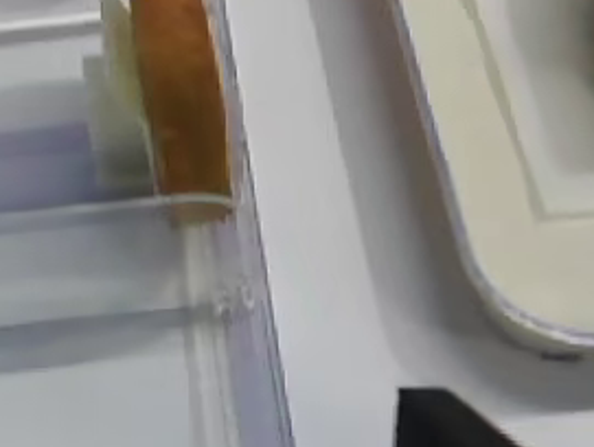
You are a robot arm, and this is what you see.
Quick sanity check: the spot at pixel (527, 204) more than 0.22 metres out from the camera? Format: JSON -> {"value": true}
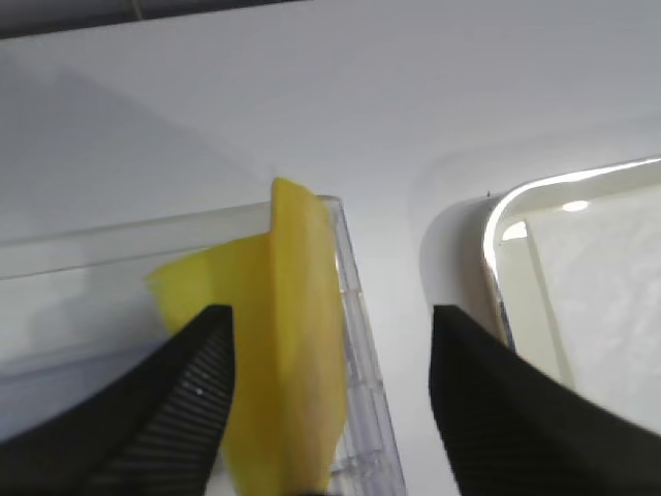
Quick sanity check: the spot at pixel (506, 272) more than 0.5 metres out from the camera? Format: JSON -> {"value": false}
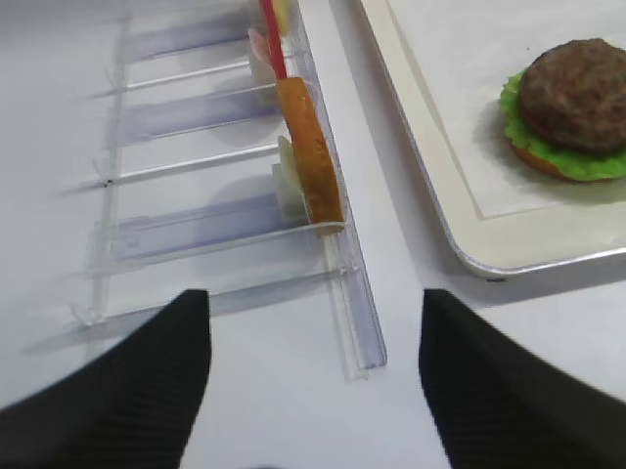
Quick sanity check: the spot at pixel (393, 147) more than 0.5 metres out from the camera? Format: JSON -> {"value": false}
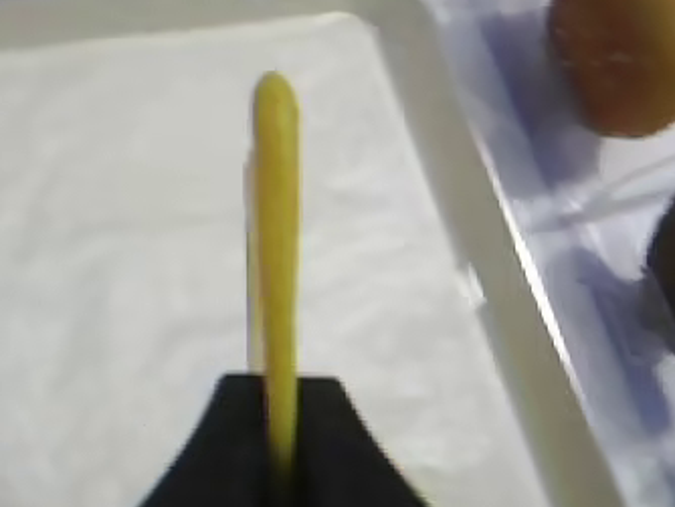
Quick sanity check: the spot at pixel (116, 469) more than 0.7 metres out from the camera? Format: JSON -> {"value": false}
